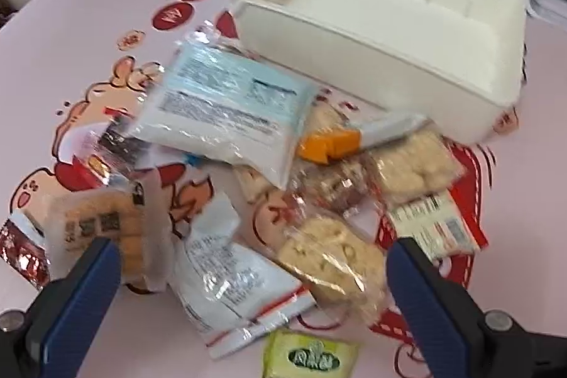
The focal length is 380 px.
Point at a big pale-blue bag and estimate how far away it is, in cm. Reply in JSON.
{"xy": [231, 109], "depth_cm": 33.2}
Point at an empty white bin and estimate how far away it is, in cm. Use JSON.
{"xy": [385, 24], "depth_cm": 46.3}
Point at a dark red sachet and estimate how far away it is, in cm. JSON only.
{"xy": [20, 251], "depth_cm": 30.0}
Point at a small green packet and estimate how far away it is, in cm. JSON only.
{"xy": [309, 361], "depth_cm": 24.1}
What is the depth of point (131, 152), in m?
0.36
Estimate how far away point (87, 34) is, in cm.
49.4
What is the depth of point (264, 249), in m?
0.31
